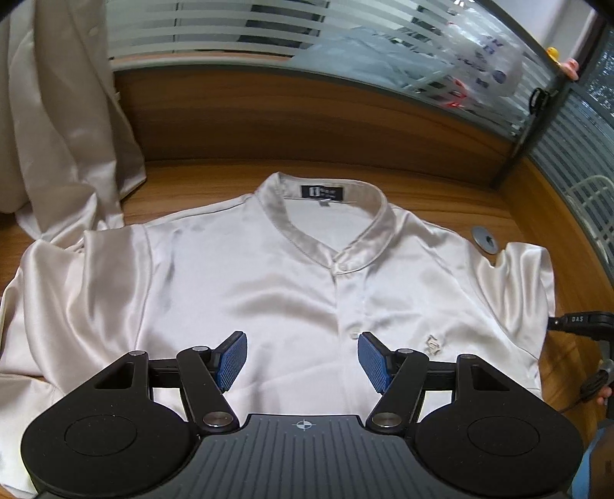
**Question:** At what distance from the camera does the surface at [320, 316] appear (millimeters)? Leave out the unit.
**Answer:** 218

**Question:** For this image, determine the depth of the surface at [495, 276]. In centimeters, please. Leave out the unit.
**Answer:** 30.6

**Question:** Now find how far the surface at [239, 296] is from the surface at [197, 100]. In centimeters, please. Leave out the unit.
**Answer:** 21.8

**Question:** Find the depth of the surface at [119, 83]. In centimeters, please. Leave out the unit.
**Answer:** 20.7

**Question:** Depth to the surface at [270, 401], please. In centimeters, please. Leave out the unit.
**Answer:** 17.3

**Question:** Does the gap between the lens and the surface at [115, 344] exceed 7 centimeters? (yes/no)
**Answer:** yes

